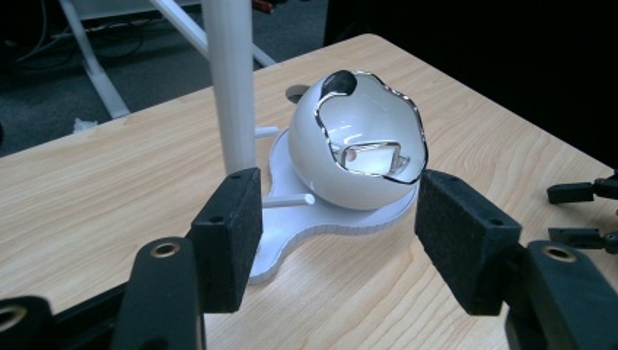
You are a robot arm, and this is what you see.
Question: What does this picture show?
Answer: A rounded, glossy white object with a jagged, dark-edged opening sits on a white base with an upright pole, on a wood-look table between two black gripper fingers.

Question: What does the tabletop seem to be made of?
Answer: It seems to be made of light wood, or a board with a wood-grain finish.

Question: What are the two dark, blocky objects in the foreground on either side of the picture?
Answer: They look like the fingers of the robot's gripper.

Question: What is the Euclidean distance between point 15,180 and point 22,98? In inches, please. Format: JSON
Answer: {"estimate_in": 54}

